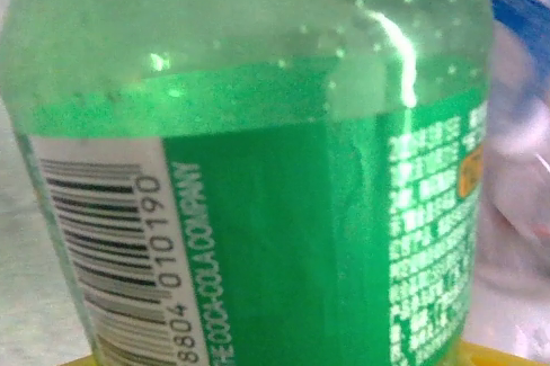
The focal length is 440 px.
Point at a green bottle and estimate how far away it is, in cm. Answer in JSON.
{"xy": [246, 108], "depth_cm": 4.6}
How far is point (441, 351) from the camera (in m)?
0.066
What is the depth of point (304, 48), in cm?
4.6
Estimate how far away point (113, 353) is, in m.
0.060
